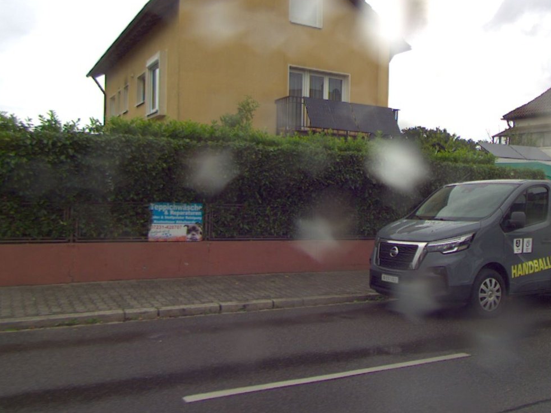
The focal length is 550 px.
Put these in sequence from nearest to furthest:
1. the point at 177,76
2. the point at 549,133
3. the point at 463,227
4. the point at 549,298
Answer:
the point at 463,227, the point at 549,298, the point at 177,76, the point at 549,133

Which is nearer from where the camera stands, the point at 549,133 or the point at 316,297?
the point at 316,297

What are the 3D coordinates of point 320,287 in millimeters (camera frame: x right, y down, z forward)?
(744, 1277, 9021)

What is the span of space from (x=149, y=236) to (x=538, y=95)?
97.3ft

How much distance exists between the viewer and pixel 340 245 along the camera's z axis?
11257 millimetres

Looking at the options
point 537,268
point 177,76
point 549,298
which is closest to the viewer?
point 537,268

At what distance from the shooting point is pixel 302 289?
8.85m

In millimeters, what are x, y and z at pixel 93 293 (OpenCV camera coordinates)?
(-2610, 1205, 8152)

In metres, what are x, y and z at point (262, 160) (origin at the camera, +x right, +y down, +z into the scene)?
(-0.24, -0.80, 10.10)

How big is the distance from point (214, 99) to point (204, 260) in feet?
26.7

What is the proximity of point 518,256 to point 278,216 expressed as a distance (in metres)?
4.58

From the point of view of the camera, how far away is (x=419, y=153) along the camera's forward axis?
13.4 m

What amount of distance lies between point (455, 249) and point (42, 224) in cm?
627

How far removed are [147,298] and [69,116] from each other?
3599 millimetres

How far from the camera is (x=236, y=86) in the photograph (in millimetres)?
17263

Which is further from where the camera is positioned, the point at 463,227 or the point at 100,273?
the point at 100,273

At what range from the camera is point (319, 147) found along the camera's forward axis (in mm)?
10635

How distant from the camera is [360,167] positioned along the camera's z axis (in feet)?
36.6

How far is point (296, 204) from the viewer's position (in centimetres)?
1091

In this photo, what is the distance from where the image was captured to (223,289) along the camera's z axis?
859cm

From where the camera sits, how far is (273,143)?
10.4 m

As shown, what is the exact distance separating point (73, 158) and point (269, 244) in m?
3.76

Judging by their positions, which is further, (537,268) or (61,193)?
(61,193)
